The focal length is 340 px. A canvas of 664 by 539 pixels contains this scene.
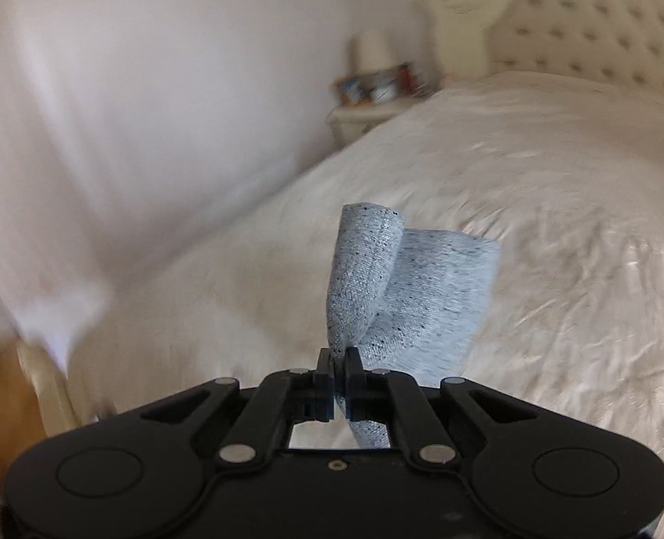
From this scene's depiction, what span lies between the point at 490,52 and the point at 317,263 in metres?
1.452

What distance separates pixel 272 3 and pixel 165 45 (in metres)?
0.611

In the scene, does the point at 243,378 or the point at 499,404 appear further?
the point at 243,378

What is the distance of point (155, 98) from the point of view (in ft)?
4.043

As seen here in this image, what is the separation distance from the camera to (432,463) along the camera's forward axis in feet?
0.173

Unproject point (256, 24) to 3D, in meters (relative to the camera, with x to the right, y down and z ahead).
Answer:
(-0.388, -1.238, 1.371)

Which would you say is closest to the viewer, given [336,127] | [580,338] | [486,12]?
[580,338]

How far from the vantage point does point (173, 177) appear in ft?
4.644

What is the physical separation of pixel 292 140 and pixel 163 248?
881mm

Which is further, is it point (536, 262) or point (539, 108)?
point (539, 108)

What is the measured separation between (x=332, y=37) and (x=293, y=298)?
5.856ft

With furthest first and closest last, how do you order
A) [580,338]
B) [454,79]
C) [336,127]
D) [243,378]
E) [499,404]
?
[336,127] > [454,79] > [243,378] > [580,338] > [499,404]

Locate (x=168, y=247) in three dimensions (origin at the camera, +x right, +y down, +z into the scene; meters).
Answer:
(-0.779, -0.110, 1.504)

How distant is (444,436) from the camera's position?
0.061 meters

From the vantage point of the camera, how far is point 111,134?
3.817 ft

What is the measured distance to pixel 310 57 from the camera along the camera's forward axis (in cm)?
164.6

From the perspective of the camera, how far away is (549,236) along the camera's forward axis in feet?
1.747

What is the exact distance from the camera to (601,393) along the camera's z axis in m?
0.302

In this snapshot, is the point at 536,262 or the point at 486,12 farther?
the point at 486,12

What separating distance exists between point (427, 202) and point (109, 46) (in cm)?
144.5

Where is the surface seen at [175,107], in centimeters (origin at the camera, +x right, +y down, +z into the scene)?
(-70.7, -73.5, 130.7)

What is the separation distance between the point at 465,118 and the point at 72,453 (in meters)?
1.296

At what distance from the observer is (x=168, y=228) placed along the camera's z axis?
4.842 feet
